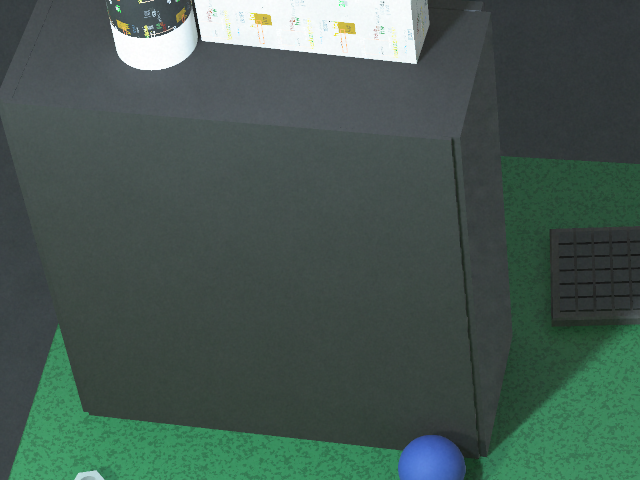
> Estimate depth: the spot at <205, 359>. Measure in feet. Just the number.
7.9
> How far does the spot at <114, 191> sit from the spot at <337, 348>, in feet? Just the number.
0.9
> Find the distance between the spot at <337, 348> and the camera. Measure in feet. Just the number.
7.7
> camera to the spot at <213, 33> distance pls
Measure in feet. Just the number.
7.2
